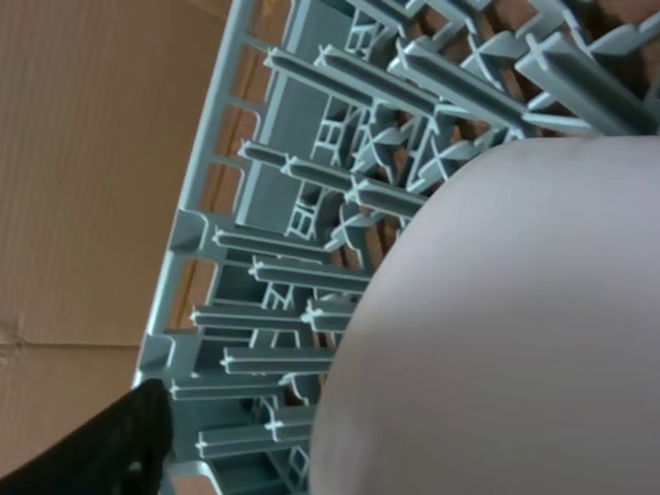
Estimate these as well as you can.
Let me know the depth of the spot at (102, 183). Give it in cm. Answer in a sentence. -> From the lens, the spot at (102, 183) is about 43.7 centimeters away.
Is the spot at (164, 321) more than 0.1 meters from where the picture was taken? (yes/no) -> yes
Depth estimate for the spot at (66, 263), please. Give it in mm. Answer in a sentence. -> The z-distance from the camera to the spot at (66, 263) is 444 millimeters.
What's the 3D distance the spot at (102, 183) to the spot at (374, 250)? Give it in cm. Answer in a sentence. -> Measured in 3D, the distance from the spot at (102, 183) to the spot at (374, 250) is 30.8 centimeters.
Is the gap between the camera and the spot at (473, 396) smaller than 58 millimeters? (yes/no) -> no
